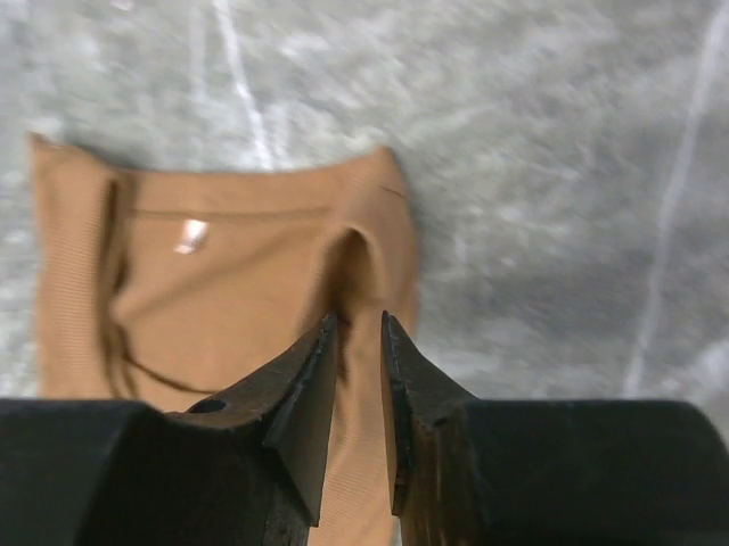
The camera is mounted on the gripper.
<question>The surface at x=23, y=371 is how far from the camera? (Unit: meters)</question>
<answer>about 0.246 m</answer>
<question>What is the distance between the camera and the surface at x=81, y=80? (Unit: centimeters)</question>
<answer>about 21.1 cm</answer>
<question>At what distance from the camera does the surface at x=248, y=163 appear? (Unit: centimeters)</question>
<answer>about 19.8 cm</answer>
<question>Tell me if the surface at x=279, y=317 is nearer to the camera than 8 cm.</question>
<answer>nope</answer>
